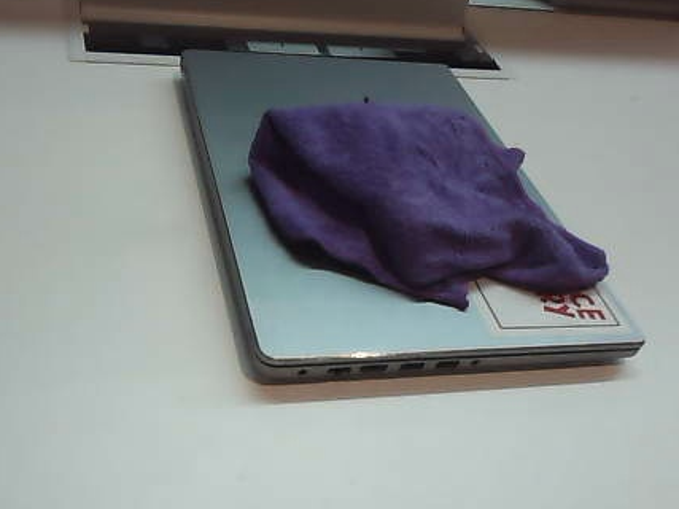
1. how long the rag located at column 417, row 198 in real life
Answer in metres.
About 0.222 metres
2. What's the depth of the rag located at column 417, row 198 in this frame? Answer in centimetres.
About 41.2 centimetres
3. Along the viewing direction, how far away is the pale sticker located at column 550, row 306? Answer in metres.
About 0.423 metres
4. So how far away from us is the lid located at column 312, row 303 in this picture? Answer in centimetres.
About 39.5 centimetres
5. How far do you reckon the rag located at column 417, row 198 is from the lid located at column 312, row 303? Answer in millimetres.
About 88 millimetres
